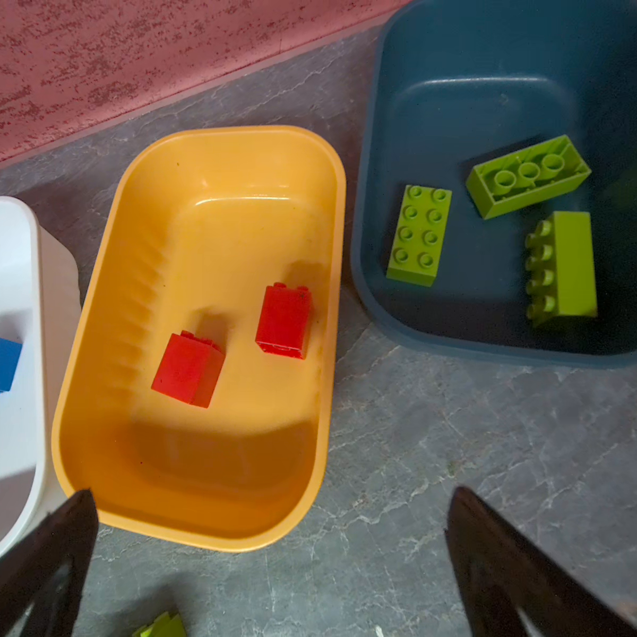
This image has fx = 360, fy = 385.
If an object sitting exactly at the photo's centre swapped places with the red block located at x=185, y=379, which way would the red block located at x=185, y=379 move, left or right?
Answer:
right
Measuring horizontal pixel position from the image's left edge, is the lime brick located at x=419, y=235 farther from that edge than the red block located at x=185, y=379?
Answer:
yes
